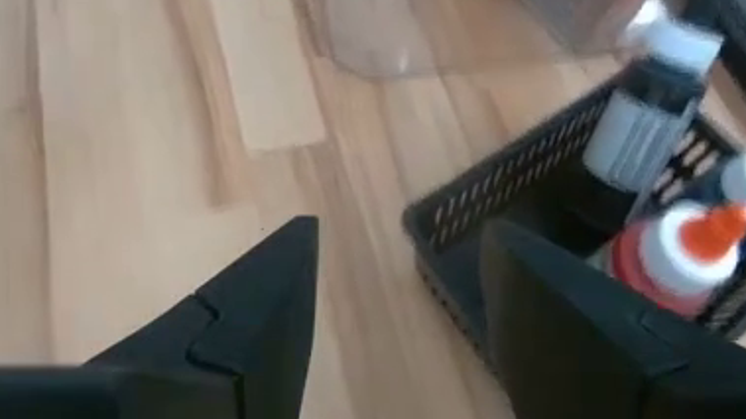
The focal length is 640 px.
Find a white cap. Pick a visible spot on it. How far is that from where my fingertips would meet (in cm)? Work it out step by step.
Where the fingertips would meet: pixel (415, 239), depth ≈ 10.9 cm
White cap: pixel (683, 46), depth ≈ 26.8 cm
Forward = object depth - fingertip depth = 26.8 - 10.9 = 15.9 cm
Right of the fingertips ≈ 12.9 cm
Down from the fingertips ≈ -5.4 cm
Total distance = √(forward² + right² + down²) = √(15.9² + 12.9² + (-5.4)²) = 21.2 cm
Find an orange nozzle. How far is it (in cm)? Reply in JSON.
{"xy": [715, 229], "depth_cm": 19.9}
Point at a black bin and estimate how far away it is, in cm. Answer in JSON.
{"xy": [518, 187], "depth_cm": 30.8}
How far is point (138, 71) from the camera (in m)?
0.33
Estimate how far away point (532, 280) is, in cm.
8.2
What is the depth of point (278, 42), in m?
0.35
